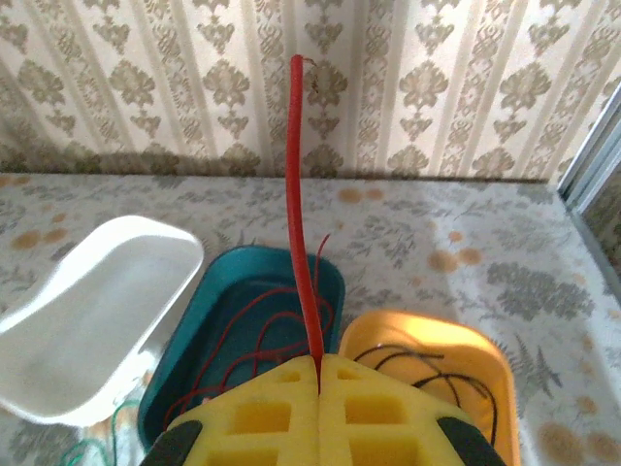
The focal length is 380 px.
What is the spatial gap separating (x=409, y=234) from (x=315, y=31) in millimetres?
306

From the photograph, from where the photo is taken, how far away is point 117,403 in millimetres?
392

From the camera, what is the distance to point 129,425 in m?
0.39

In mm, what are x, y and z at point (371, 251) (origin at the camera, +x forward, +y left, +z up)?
(539, -82, -27)

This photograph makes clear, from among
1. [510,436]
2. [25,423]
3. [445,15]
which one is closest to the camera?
[510,436]

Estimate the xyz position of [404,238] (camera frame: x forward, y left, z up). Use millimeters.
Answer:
(554, -133, -8)

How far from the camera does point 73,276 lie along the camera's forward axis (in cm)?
47.0

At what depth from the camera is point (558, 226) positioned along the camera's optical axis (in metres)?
0.56

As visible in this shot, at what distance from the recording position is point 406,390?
72 mm

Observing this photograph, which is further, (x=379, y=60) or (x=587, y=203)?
(x=587, y=203)

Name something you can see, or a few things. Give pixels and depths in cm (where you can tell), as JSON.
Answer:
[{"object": "yellow tray", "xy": [437, 330], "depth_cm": 40.0}, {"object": "red cable", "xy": [294, 195]}]

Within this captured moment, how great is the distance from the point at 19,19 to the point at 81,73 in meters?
0.09

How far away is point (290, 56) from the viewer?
1.682 feet

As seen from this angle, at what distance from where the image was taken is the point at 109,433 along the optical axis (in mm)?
385

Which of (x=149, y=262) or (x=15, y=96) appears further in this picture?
(x=15, y=96)

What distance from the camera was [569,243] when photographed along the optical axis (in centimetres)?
54.1

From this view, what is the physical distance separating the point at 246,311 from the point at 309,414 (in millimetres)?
420

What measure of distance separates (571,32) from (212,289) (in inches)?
21.63
